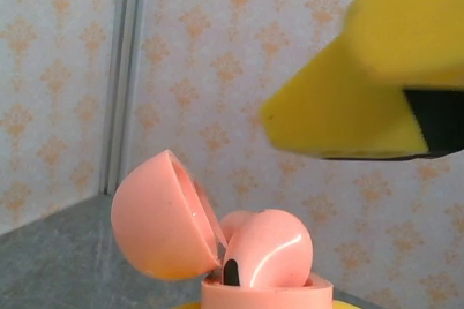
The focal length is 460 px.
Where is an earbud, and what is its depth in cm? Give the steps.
Location: (270, 246)
Opposite edges: (226, 249), (312, 249)
Apparent span = 312 - 226 = 86 px
Actual span: about 1.6 cm
Distance from the camera = focal length * actual span / apparent span = 460 * 1.6 / 86 = 8.6 cm
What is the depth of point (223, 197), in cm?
81.8
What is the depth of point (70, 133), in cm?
77.6
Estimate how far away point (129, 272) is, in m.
0.64
